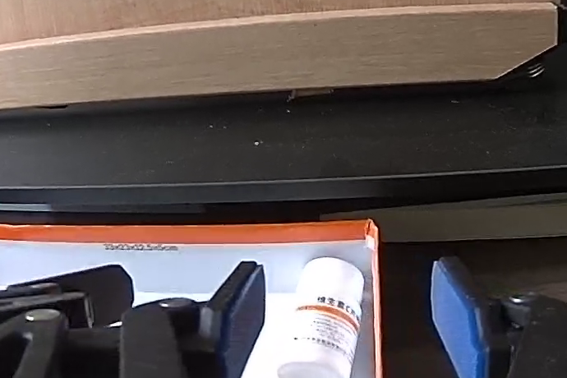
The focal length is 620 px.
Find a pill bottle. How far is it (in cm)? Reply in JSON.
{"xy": [325, 320], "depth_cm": 25.0}
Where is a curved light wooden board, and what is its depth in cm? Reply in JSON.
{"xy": [412, 45], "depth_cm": 28.3}
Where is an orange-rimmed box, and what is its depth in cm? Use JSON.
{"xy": [170, 260], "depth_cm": 28.5}
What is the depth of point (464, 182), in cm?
25.6
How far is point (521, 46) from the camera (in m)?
0.28
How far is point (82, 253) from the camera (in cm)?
28.5
